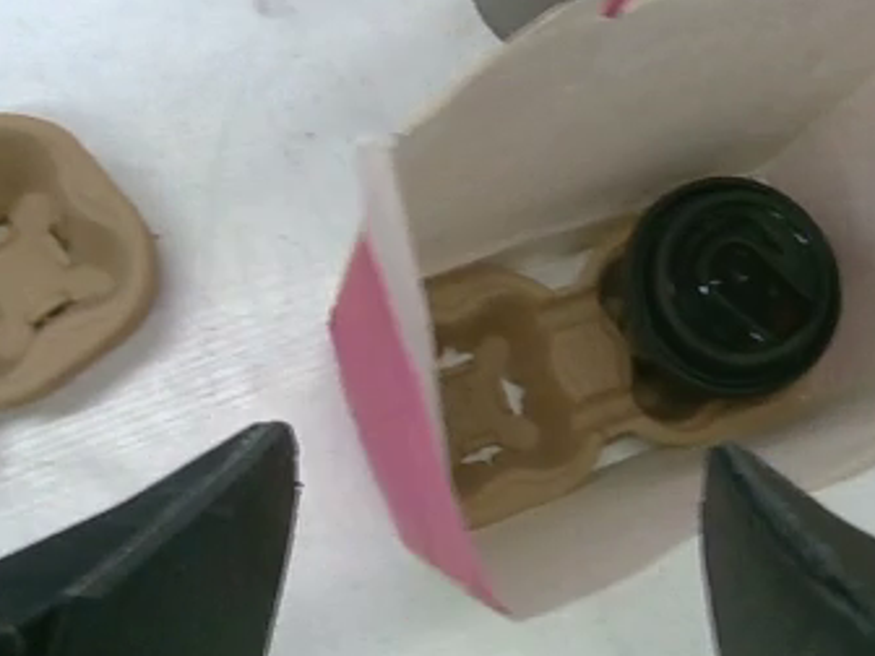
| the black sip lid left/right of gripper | right |
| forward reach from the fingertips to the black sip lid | 0.191 meters |
